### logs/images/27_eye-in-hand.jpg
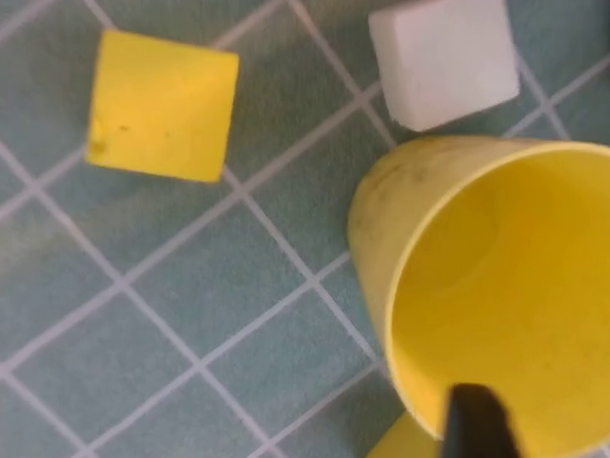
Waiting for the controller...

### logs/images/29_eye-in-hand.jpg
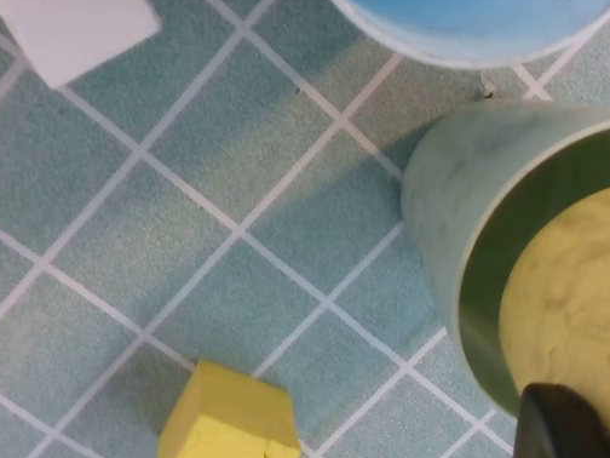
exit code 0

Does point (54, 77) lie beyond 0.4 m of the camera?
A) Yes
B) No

B)

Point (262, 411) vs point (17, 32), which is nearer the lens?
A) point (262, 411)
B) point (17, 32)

B)

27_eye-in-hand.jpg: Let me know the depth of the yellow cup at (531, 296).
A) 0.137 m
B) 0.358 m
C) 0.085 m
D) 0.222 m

D)

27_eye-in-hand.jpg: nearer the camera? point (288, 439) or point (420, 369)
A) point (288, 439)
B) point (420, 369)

B)

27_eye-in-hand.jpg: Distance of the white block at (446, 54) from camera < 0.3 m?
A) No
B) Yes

B)

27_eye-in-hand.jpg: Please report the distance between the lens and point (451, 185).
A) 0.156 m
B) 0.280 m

A)

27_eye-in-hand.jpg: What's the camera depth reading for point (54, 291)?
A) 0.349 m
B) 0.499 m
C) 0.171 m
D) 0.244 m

D)

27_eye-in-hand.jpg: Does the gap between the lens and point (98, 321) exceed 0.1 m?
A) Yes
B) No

A)

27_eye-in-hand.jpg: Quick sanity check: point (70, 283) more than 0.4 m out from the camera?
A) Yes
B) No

B)

